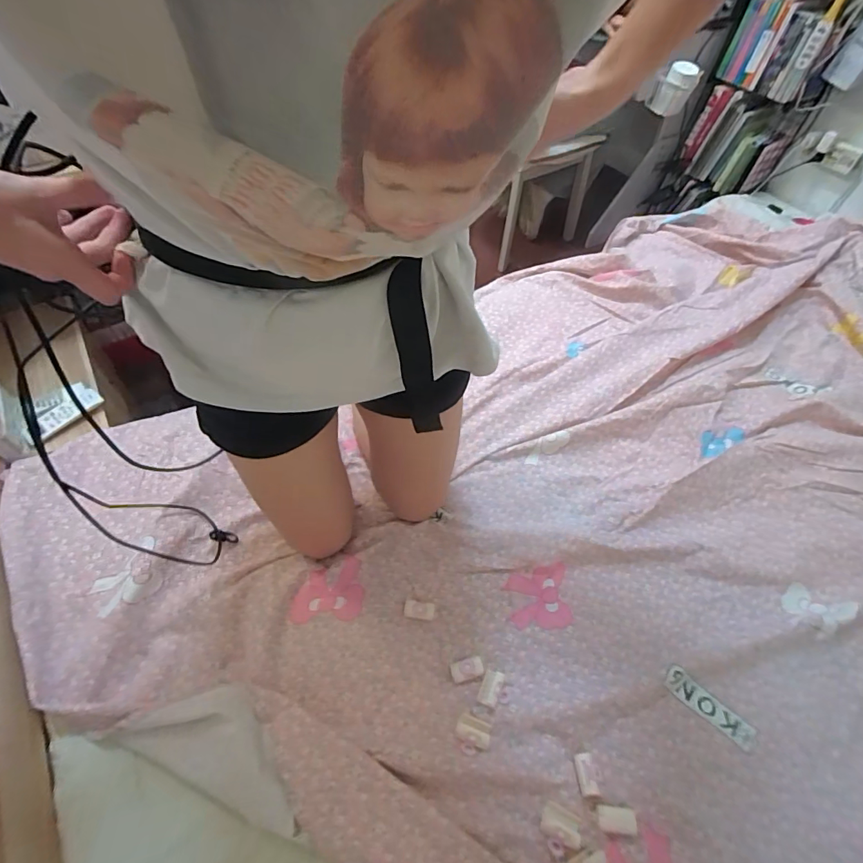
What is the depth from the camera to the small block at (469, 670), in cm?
64.1
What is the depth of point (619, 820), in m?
0.555
